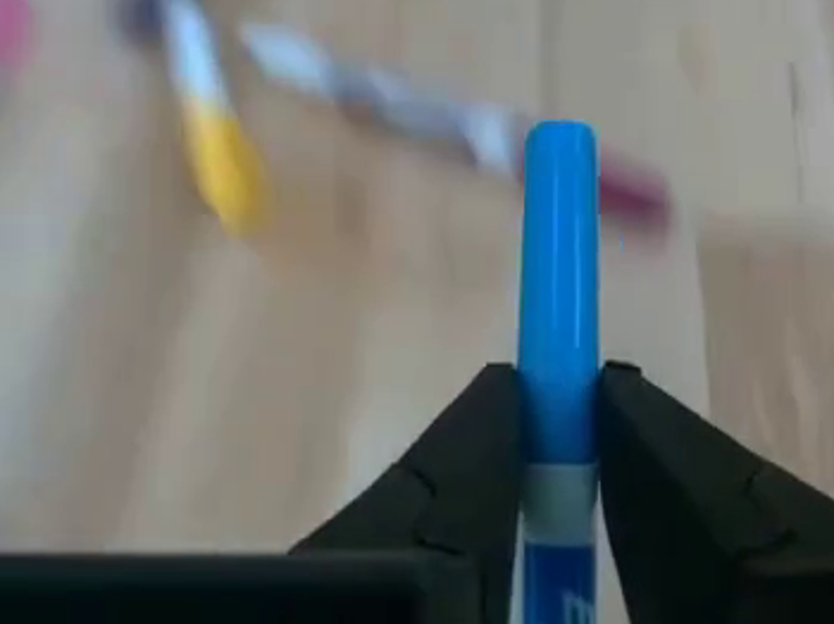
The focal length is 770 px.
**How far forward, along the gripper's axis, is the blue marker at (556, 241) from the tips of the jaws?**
About 0.5 cm

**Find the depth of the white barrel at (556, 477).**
About 10.0 cm

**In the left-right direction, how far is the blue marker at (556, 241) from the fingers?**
0.1 cm left

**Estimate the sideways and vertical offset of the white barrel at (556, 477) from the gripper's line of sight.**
0.2 cm left, 0.4 cm down

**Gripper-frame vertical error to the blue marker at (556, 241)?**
2.2 cm up

